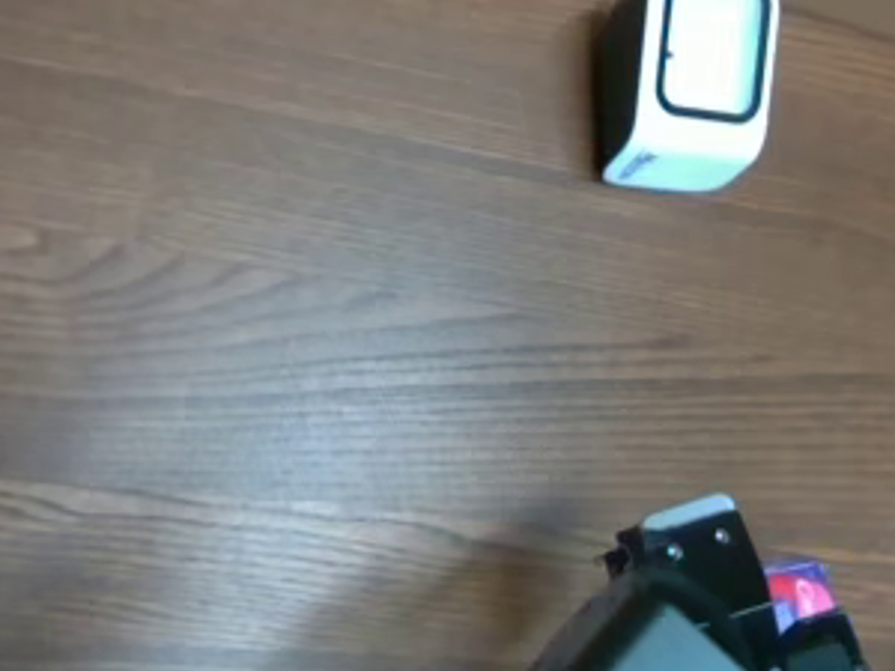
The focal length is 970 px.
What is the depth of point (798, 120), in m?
0.678
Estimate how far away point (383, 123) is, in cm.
56.0
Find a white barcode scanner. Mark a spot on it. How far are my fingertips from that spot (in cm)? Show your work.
Where the fingertips would meet: pixel (467, 640), depth ~ 9.5 cm
White barcode scanner: pixel (687, 46), depth ~ 55.5 cm
Ahead = object depth - fingertip depth = 55.5 - 9.5 = 46.0 cm
Right of the fingertips ~ 12.2 cm
Down from the fingertips ~ -17.8 cm
Total distance = sqrt(ahead**2 + right**2 + down**2) = sqrt(46.0**2 + 12.2**2 + (-17.8)**2) = 50.8 cm
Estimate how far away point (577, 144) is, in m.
0.606
